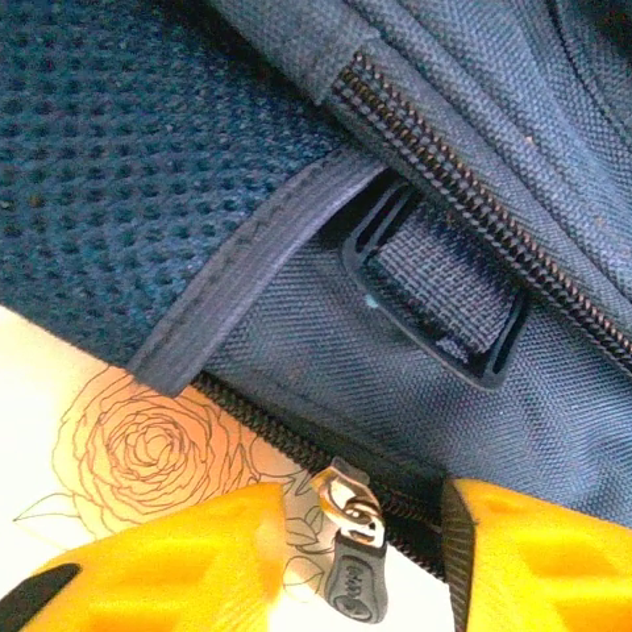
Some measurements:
Is the black buckle @ column 481, row 369 within reach for the gripper fingertips if they can only go 15 millimeters in a straight line? No
For the zipper @ column 365, row 92, the stationary target, which direction must the black buckle @ column 481, row 369 be moved horizontally in the image? Left
Looking at the frame, which way is the black buckle @ column 481, row 369 from the zipper @ column 365, row 92, up or down? Down
